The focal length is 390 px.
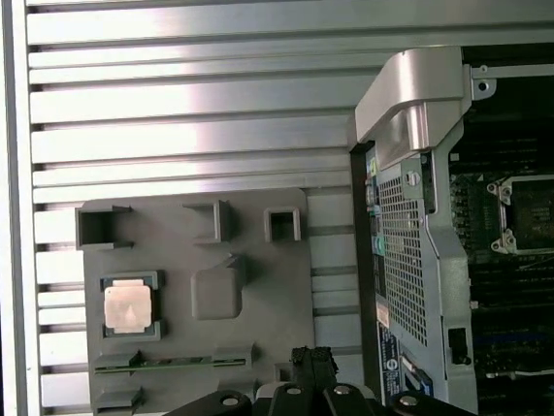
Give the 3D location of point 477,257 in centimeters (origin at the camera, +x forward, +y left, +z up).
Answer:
(35.8, -19.0, -4.7)

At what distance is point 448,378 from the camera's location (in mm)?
207

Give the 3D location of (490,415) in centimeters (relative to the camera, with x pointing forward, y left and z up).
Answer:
(34.9, -19.9, -19.4)

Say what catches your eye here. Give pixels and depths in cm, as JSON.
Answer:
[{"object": "cpu", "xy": [129, 305], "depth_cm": 35.8}]

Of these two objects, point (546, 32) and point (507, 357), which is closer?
point (507, 357)

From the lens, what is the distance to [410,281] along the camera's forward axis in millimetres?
261

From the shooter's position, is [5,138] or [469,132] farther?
[5,138]

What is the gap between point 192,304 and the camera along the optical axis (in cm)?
23.6

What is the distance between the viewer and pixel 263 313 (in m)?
0.37

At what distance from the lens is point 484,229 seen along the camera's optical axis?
35.8 centimetres

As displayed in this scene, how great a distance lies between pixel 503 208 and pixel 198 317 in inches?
11.64

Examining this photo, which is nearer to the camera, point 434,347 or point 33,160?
point 434,347

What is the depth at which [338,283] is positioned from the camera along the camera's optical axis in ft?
1.24

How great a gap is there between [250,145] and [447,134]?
0.20m

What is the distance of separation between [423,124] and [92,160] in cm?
31.6

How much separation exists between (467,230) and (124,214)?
12.95 inches

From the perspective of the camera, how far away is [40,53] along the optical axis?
391mm

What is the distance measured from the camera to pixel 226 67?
0.39 m
